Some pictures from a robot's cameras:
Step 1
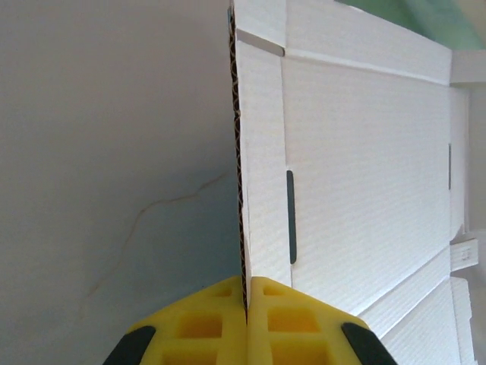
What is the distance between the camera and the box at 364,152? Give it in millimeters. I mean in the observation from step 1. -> In camera coordinates, the box at 364,152 has a depth of 152 mm.
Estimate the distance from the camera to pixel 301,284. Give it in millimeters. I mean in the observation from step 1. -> Pixel 301,284 appears at a camera distance of 125 mm.
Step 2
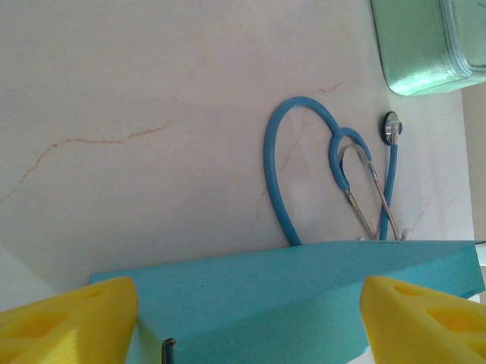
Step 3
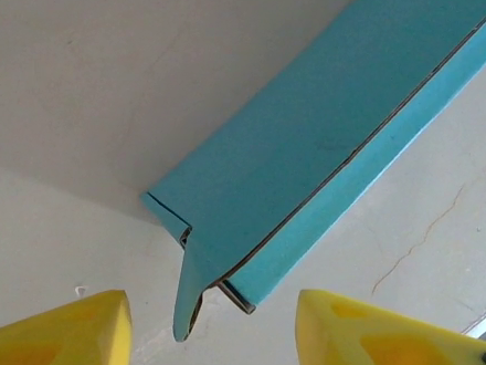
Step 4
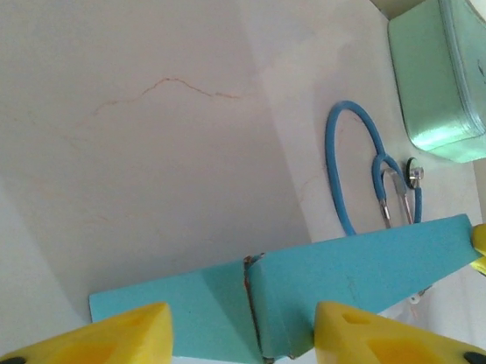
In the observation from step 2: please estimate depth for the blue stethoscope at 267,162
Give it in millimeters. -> As far as I can tell, the blue stethoscope at 267,162 is 264 mm from the camera.
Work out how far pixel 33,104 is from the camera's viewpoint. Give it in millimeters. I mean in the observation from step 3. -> The scene depth at pixel 33,104 is 212 mm.
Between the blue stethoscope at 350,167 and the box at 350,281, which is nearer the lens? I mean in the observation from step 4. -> From the camera's viewpoint, the closer of the box at 350,281 and the blue stethoscope at 350,167 is the box.
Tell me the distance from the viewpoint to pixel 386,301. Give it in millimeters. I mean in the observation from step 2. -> The z-distance from the camera to pixel 386,301 is 78 mm.
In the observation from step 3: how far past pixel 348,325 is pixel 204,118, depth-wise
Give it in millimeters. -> Behind pixel 348,325, at a greater camera distance, sits pixel 204,118, by 164 mm.
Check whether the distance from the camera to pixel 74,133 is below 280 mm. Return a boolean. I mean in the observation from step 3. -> True
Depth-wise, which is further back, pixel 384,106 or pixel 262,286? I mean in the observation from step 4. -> Of pixel 384,106 and pixel 262,286, the camera is farther from pixel 384,106.
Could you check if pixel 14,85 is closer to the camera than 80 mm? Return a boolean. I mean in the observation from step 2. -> False
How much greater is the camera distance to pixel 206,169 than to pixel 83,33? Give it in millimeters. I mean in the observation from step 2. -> With pixel 83,33 set to zero depth, pixel 206,169 sits at 47 mm.
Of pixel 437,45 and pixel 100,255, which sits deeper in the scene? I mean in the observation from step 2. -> Comparing pixel 100,255 and pixel 437,45, the more distant object is pixel 437,45.
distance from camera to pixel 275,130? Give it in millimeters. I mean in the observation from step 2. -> In camera coordinates, pixel 275,130 has a depth of 270 mm.
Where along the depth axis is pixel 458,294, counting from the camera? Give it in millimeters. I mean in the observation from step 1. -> Measured from the camera, pixel 458,294 is 252 mm away.
